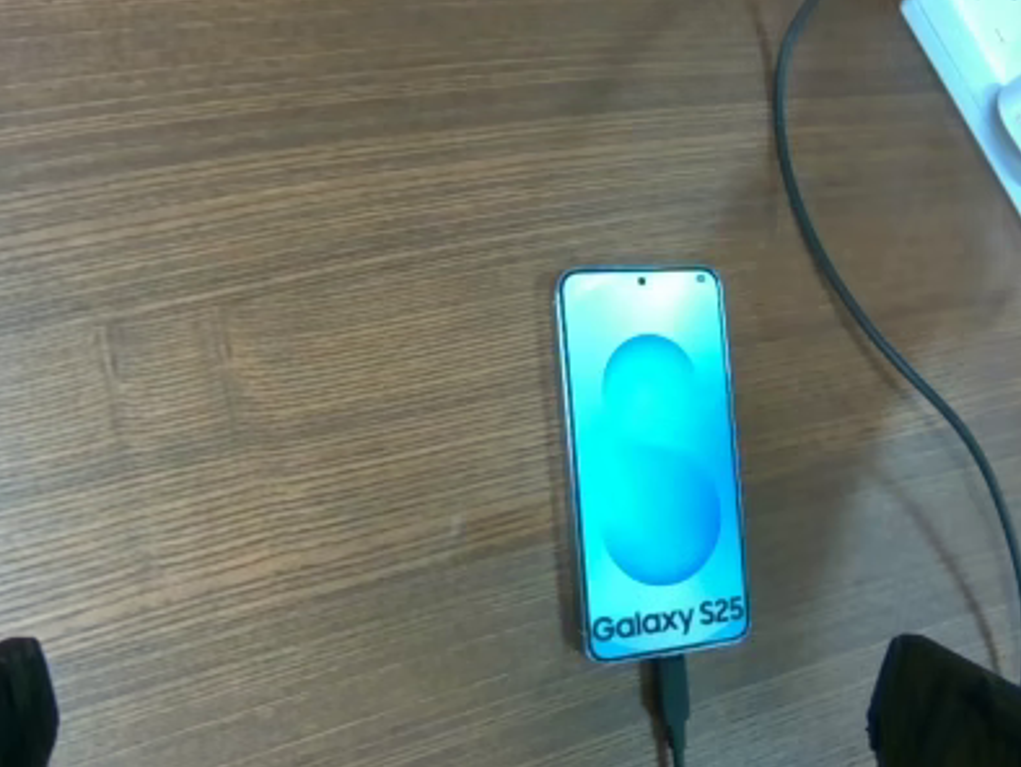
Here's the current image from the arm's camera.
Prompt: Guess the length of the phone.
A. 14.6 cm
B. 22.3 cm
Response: A

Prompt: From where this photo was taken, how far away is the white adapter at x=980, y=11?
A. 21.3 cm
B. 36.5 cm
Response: B

